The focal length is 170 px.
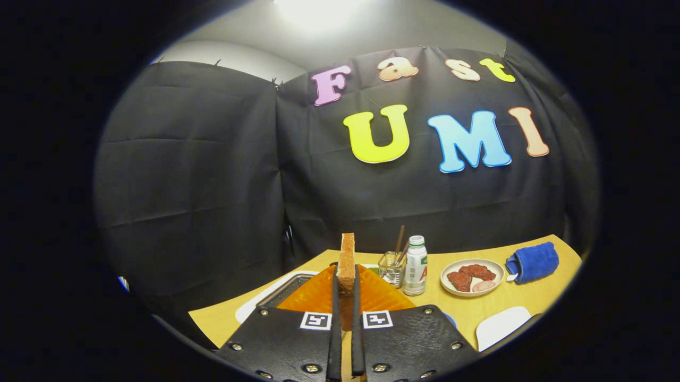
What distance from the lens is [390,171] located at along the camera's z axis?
72.9 cm

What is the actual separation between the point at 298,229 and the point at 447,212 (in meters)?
0.79

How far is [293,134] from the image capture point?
0.94 meters

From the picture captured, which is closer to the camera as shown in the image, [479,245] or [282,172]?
[479,245]

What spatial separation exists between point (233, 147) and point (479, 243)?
130.0 centimetres

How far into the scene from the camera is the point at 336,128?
0.83 metres

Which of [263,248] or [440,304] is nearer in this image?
[440,304]

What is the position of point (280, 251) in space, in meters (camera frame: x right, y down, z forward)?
(-0.384, 0.367, 0.953)

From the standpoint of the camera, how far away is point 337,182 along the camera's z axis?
0.83m

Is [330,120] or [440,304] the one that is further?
[330,120]

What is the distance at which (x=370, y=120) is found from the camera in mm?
755

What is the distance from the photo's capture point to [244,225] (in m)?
0.78

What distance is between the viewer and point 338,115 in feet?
2.72

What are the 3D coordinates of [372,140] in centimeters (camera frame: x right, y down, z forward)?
(12.6, -30.5, 75.6)

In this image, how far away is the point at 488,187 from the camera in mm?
547

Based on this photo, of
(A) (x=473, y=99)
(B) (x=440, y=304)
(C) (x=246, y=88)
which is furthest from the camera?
(C) (x=246, y=88)

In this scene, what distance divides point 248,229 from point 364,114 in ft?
2.93

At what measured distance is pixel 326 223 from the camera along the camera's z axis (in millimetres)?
882

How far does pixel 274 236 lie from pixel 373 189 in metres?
0.63

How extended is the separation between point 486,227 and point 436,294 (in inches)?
17.20

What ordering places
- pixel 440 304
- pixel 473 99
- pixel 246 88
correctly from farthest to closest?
1. pixel 246 88
2. pixel 473 99
3. pixel 440 304

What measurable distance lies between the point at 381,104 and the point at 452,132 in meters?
0.37

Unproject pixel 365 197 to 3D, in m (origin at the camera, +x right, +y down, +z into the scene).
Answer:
(0.095, -0.002, 0.778)
